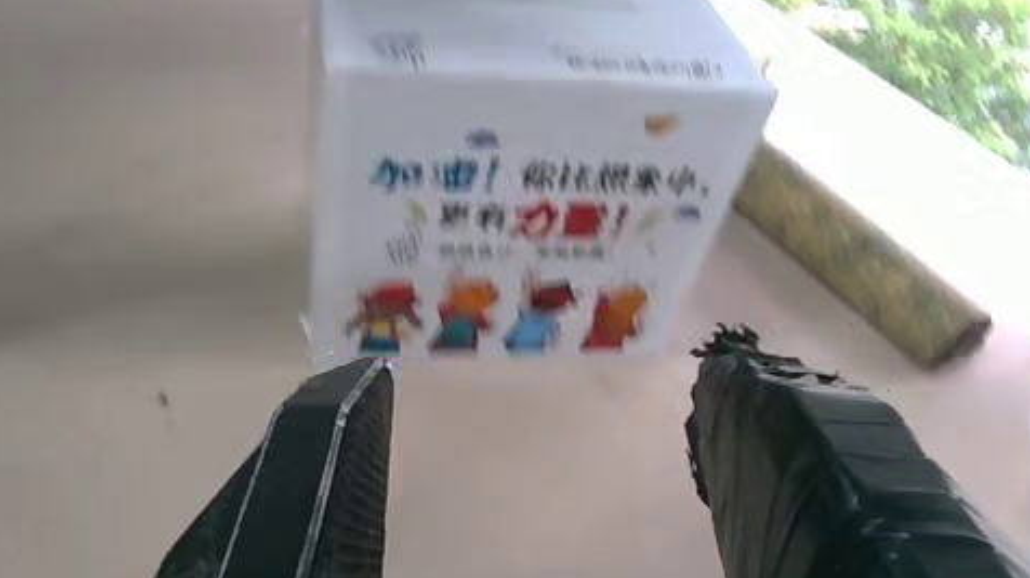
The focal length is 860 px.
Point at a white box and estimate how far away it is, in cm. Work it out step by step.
Position in the image: (542, 117)
Opposite edges: (317, 141), (752, 148)
Apparent size = √((752 − 317)² + (148 − 141)²) = 435 px
Actual size ≈ 17.3 cm
Depth = focal length × actual size ÷ apparent size = 860 × 17.3 ÷ 435 = 34.2 cm
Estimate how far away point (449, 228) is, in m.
0.349
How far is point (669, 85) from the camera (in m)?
0.322
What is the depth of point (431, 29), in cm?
32.1
